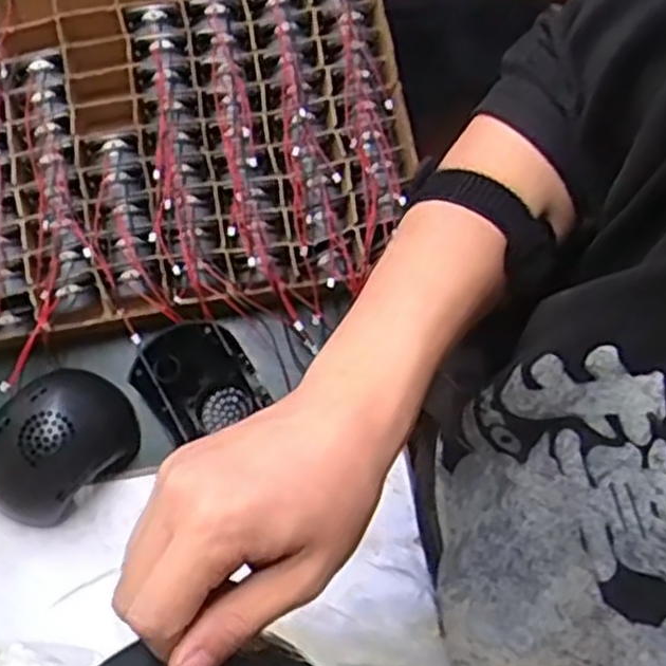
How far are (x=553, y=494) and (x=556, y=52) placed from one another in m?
0.204

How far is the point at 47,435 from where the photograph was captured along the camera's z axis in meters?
0.609

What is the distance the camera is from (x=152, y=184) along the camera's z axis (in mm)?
678

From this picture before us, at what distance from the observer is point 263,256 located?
67.5 cm

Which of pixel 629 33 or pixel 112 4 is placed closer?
pixel 629 33

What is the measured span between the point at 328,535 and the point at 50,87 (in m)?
0.557

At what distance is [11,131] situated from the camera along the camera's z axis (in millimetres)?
676

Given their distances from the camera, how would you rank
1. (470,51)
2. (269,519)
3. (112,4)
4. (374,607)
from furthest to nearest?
(470,51) > (112,4) > (374,607) > (269,519)

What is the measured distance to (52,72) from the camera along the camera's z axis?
69.6 centimetres

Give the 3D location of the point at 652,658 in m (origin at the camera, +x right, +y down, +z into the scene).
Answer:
(0.128, 0.130, 0.341)

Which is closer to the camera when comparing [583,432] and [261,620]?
[261,620]

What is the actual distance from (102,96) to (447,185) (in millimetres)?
453

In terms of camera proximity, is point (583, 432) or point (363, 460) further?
point (583, 432)

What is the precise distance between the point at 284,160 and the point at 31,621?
1.404 feet

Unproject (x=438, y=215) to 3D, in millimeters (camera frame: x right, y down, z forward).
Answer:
(47, -54, 376)

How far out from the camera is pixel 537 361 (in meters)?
0.355

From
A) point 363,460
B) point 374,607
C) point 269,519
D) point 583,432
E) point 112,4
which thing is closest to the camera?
point 269,519

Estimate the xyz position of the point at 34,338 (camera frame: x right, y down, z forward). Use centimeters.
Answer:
(-24.3, 0.5, 64.8)

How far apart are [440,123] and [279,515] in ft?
2.451

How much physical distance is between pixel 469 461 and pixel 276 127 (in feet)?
1.243

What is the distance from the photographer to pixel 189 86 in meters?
0.703

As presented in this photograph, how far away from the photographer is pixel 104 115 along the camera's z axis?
716mm

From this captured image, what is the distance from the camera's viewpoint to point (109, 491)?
0.666m
